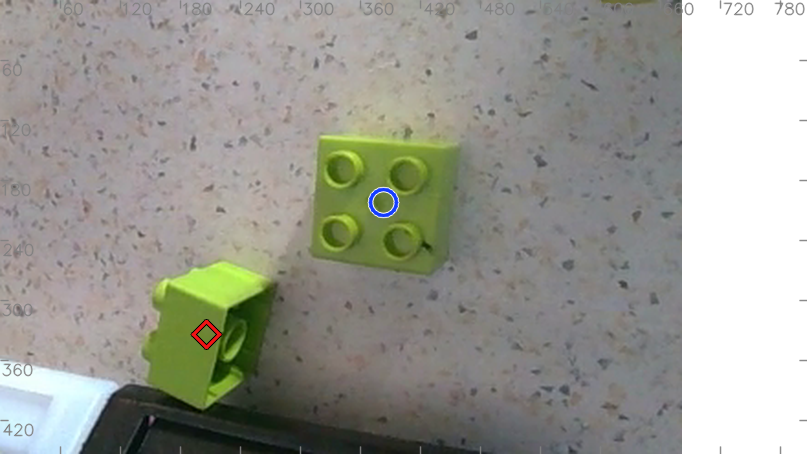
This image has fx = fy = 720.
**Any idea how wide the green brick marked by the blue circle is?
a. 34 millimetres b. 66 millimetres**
a.

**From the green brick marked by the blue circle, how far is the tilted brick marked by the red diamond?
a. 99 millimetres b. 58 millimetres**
b.

